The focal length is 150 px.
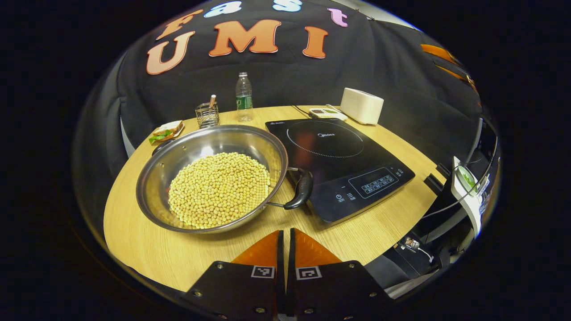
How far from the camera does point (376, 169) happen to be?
9.59 inches

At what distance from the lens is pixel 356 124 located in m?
0.54

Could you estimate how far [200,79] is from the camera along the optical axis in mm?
512

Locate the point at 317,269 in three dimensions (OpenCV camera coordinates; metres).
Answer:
(0.022, 0.080, 0.068)

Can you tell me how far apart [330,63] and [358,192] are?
0.83m

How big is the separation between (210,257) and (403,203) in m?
0.36

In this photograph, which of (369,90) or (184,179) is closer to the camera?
(184,179)

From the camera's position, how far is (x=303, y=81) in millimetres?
701

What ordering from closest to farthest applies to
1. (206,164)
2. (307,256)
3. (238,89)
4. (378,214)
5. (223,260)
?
(307,256) < (223,260) < (378,214) < (206,164) < (238,89)

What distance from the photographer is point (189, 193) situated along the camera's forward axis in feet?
0.68

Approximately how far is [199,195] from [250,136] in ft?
0.55

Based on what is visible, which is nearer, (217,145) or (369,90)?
(217,145)

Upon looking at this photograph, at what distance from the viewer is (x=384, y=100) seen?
2.199 ft

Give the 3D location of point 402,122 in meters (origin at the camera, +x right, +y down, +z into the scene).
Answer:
(0.846, -0.341, 0.731)

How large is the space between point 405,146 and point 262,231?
61.4 cm

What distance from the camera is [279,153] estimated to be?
0.748 feet

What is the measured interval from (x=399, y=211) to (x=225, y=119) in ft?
2.24

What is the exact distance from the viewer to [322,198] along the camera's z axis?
0.19 m

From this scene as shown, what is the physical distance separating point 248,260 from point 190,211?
0.516ft

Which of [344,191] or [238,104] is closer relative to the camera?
[344,191]

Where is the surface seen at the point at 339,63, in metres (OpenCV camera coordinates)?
(0.313, -0.666, 0.581)

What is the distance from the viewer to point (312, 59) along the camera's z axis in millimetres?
591

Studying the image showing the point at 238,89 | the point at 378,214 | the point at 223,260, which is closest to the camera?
the point at 223,260
